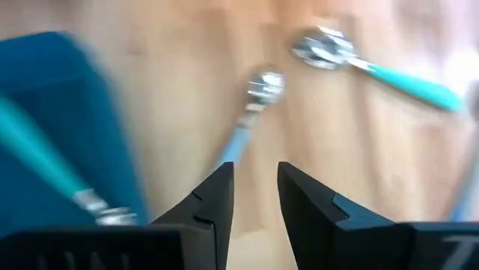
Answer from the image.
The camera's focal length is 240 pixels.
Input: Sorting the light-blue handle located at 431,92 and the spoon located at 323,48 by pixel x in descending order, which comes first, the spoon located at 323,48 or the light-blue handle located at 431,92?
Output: the light-blue handle
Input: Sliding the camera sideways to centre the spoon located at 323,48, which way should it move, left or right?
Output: right
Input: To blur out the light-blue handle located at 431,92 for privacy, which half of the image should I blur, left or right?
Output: right
